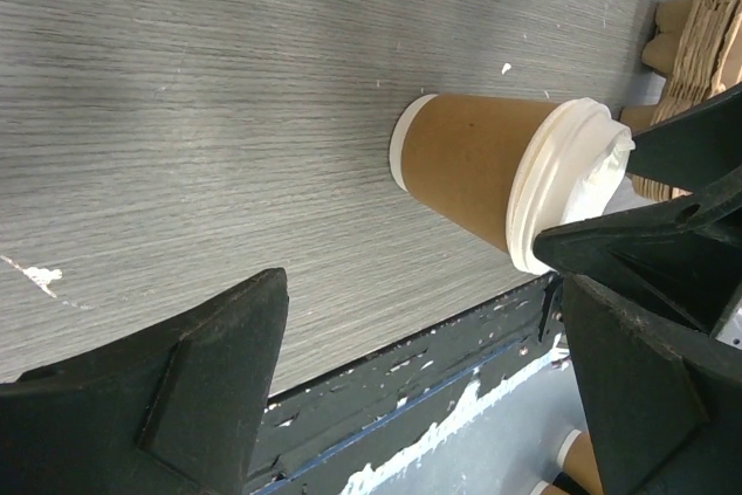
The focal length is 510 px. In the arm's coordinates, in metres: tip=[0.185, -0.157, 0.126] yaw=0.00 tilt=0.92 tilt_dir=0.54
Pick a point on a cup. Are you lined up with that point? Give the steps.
Cup: pixel (513, 164)
Going straight down, the gripper lands at: (226, 182)
Error right in the image ≈ 0.089 m
Error up in the image ≈ 0.005 m
Image right, in the arm's axes = (cos(yaw), sin(yaw)) = (cos(0.00), sin(0.00)) = (1.000, 0.000)
Image up, in the arm's axes = (-sin(yaw), cos(yaw)) = (0.000, 1.000)
Move = error right · image right + error up · image up = 0.089 · (1.000, 0.000) + 0.005 · (0.000, 1.000) = (0.089, 0.005) m
Goal = tip + move = (0.185, -0.157) + (0.089, 0.005) = (0.274, -0.152) m
Distance to move = √(0.089² + 0.005²) = 0.089 m
Lined up (within 0.02 m)? 0.089 ≥ 0.02, so no
